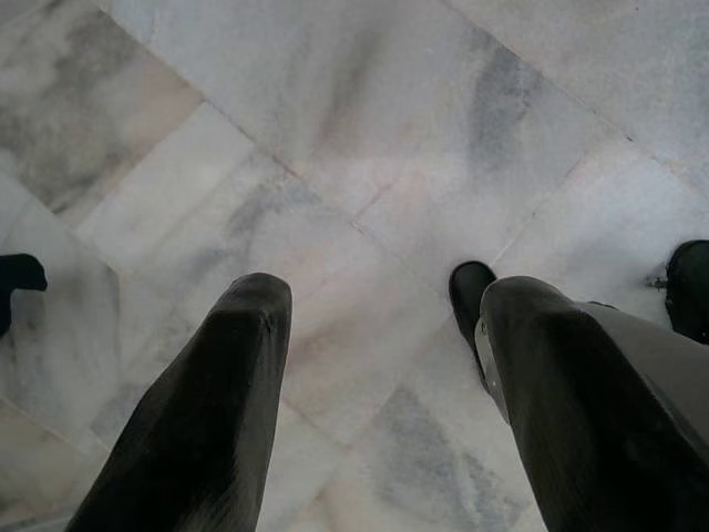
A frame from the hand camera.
The estimated distance from point 536,29 to the marble floor at 366,145 is 27.7 cm.
Measured from the camera, the marble floor at 366,145 is 64.6 cm away.
From where the picture was taken, point 65,444 is about 75.4 cm away.
The photo places point 502,100 at a depth of 61.8 cm.
From the viewpoint, point 83,438 is farther than point 615,187 by approximately 14.5 cm.
The camera sees point 677,114 at a depth of 58.8 cm.
In camera coordinates, point 390,411 has a depth of 65.2 cm.
The distance between the lens and point 536,29 is 60.9 cm.
